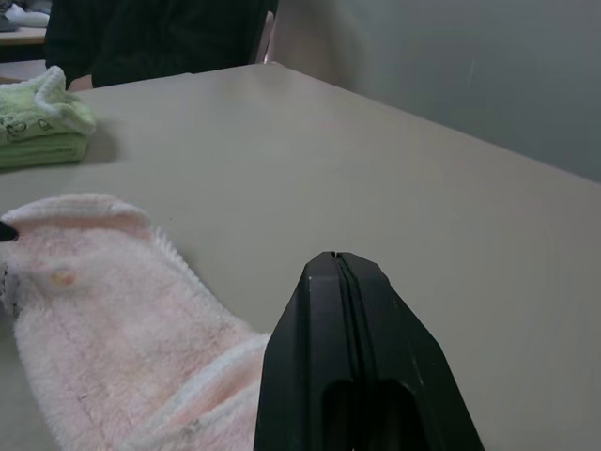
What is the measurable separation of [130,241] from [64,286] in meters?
0.052

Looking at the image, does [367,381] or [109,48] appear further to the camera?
[109,48]

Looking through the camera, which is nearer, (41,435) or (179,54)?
(41,435)

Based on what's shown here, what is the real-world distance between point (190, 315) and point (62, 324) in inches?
2.83

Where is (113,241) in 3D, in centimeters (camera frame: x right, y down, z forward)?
(-13.0, 1.2, 26.2)

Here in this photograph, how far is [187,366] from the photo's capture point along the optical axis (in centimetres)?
19.4

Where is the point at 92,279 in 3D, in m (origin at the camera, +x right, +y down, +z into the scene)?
(-0.130, 0.035, 0.236)

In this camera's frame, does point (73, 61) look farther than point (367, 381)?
Yes

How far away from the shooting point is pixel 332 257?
0.089 meters

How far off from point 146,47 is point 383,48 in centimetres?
51.4

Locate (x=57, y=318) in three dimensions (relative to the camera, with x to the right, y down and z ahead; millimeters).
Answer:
(-139, 54, 215)

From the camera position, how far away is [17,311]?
0.722 feet

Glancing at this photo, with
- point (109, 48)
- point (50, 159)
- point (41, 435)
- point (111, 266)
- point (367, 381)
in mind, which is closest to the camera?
point (367, 381)

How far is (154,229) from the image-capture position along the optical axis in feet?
0.914

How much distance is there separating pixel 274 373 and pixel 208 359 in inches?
5.96

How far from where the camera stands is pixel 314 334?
2.48 inches

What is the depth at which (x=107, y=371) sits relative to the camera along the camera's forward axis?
19.1 centimetres

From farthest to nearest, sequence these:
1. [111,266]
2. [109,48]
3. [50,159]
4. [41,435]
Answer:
[109,48] > [50,159] > [111,266] > [41,435]

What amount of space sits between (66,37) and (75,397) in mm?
886

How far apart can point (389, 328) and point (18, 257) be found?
26.0 centimetres

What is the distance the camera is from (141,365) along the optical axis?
19.4 cm

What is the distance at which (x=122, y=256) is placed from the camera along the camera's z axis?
0.831ft

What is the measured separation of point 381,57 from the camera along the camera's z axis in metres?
0.819
